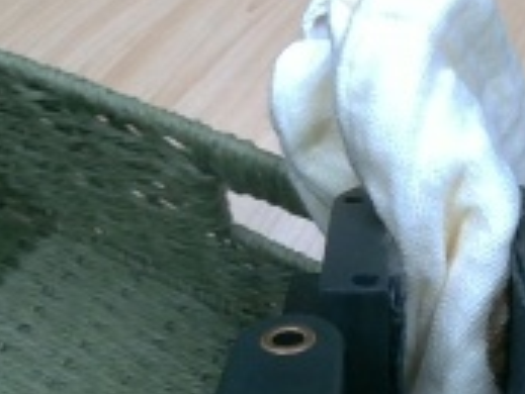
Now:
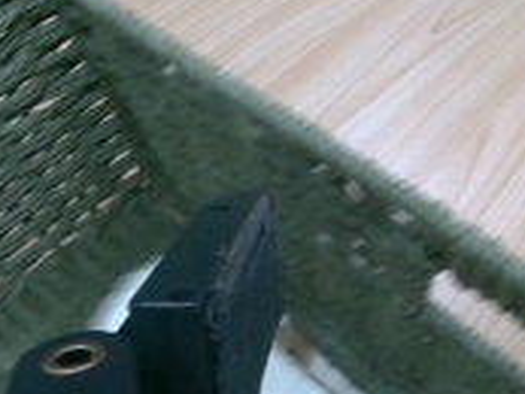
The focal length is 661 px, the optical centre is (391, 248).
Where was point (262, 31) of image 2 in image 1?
[84, 37]
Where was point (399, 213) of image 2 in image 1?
[168, 136]
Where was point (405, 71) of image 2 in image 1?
[226, 50]
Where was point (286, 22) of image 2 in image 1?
[107, 25]
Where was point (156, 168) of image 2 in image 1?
out of view
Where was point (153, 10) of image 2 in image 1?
out of view
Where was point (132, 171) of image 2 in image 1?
out of view
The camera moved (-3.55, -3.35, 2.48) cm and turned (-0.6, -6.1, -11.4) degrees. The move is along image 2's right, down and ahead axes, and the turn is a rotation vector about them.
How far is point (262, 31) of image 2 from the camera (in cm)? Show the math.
Match in image 1: (84, 37)
Lens distortion: small
Corrected for the turn = (84, 37) rotated by (0.6, 6.1, 11.4) degrees = (210, -10)
Disparity in x = 210 - 262 = -52 px
Pixels from centre = 210 - 391 = -181 px
Depth = (focal length × move right - pixels from centre × move ahead) / disparity = (661 × (-3.55) - (-181) × 2.48) / (-52) = (-2346.55 - (-448.88)) / (-52) = -1897.67 / (-52) = 36.5 cm
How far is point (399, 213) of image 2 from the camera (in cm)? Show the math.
Match in image 1: (168, 136)
Lens distortion: small
Corrected for the turn = (168, 136) rotated by (0.6, 6.1, 11.4) degrees = (269, 98)
Disparity in x = 269 - 399 = -130 px
Pixels from centre = 269 - 391 = -122 px
Depth = (focal length × move right - pixels from centre × move ahead) / disparity = (661 × (-3.55) - (-122) × 2.48) / (-130) = (-2346.55 - (-302.56)) / (-130) = -2043.99 / (-130) = 15.7 cm
